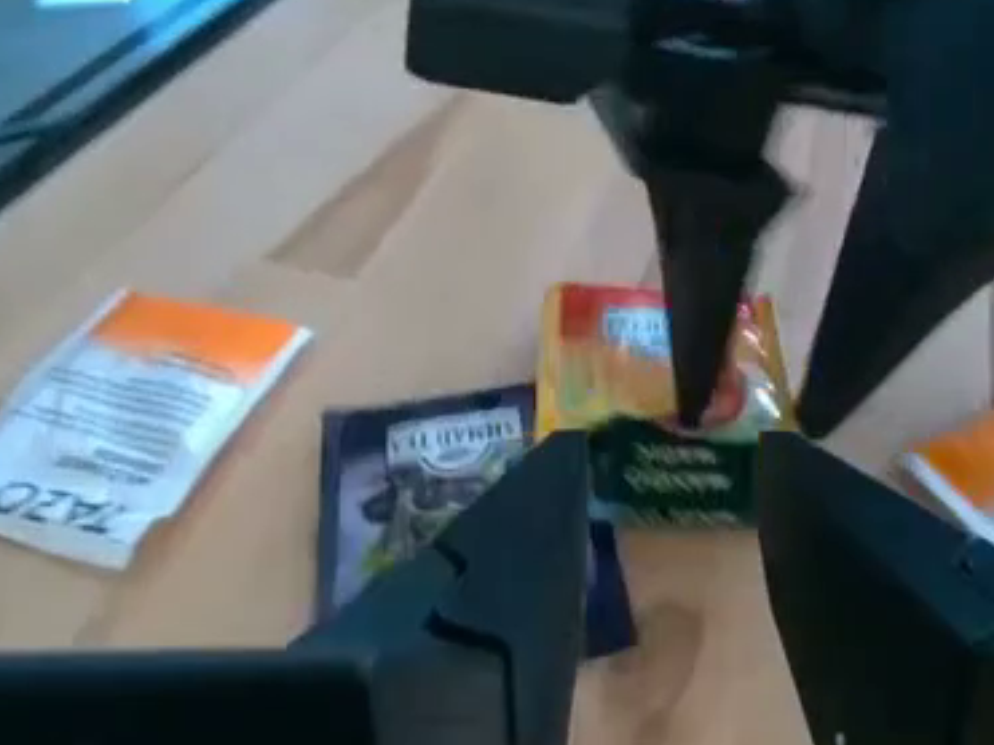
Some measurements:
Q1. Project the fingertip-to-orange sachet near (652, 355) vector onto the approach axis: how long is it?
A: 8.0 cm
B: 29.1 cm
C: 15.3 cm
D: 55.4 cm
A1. A

